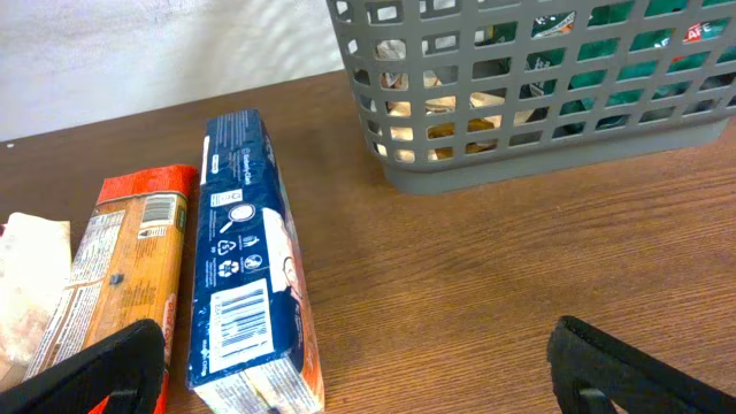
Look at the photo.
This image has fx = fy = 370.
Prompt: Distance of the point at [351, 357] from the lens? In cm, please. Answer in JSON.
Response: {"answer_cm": 24.5}

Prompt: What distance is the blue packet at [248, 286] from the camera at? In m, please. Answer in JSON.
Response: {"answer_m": 0.204}

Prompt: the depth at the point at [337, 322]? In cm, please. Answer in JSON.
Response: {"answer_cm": 26.6}

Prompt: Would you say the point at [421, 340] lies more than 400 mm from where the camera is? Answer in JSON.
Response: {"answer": false}

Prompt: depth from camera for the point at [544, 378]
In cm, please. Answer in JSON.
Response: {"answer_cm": 8.5}

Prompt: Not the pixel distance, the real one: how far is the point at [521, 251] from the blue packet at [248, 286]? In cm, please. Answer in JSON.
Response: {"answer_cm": 20.3}

